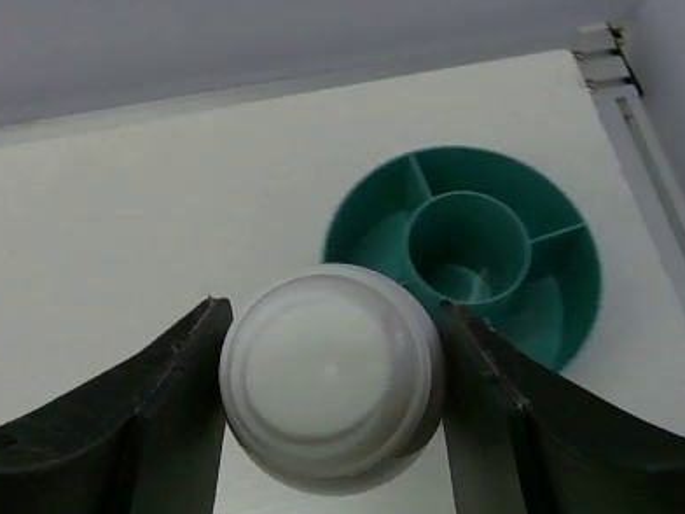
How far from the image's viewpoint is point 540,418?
8.3cm

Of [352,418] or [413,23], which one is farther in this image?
[413,23]

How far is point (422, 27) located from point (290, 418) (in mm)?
466

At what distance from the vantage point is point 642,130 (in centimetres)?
52.6

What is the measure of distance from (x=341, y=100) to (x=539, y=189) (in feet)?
0.617

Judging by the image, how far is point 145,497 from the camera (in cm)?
8.3

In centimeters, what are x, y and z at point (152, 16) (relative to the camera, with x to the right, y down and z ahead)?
(-13.1, -16.6, 46.3)

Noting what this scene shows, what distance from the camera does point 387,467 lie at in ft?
0.379

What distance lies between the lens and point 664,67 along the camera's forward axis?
527 mm

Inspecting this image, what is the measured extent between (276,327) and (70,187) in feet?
1.395

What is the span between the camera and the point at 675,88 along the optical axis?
1.704 ft

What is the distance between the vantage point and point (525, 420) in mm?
83

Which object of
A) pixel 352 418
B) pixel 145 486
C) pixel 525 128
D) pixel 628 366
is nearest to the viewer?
pixel 145 486

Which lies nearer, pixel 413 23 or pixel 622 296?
pixel 622 296

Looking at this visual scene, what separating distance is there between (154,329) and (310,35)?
0.243 m

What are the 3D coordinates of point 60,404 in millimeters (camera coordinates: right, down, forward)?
(-37, 19, 90)

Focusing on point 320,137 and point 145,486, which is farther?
point 320,137

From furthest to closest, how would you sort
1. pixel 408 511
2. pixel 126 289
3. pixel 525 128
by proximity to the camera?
pixel 525 128, pixel 126 289, pixel 408 511

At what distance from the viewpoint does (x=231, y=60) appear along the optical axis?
0.519 m

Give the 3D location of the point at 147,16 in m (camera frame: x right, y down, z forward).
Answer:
(-0.134, -0.165, 0.462)

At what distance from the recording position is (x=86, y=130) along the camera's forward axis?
1.692 ft

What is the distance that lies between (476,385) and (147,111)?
47.3 centimetres

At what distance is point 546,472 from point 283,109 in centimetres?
46.9
